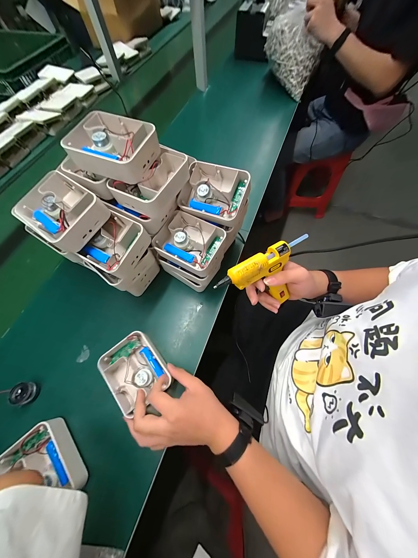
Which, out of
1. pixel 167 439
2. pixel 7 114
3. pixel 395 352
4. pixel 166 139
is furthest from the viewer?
pixel 166 139

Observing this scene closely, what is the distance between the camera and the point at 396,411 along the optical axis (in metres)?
0.191

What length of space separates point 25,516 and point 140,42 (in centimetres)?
176.3

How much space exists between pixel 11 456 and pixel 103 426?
5.67 inches

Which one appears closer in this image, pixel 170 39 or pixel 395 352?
pixel 395 352

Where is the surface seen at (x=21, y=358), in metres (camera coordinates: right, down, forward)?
(-0.429, 0.181, 0.432)

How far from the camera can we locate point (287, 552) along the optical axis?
0.264m

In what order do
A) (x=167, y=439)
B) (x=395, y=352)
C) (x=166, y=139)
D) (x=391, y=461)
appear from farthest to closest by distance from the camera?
1. (x=166, y=139)
2. (x=167, y=439)
3. (x=395, y=352)
4. (x=391, y=461)

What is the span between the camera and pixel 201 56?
2.553 ft

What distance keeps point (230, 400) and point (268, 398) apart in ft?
0.513

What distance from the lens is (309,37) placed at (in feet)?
2.294

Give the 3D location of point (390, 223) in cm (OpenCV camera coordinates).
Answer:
(132.8, -40.7, 138.0)

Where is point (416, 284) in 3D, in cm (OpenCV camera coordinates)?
(29.0, 0.8, 26.4)

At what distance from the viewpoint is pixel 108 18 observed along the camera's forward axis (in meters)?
0.995

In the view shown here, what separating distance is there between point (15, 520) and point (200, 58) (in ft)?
4.335

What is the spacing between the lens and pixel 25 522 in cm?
19.2

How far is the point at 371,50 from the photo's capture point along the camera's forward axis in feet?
2.141

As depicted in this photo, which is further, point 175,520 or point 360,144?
point 360,144

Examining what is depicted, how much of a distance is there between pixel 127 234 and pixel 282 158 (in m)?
0.993

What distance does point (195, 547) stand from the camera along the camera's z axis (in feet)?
1.278

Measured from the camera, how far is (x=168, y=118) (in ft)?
3.479

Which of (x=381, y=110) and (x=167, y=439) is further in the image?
(x=381, y=110)

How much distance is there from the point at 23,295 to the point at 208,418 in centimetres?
53.5
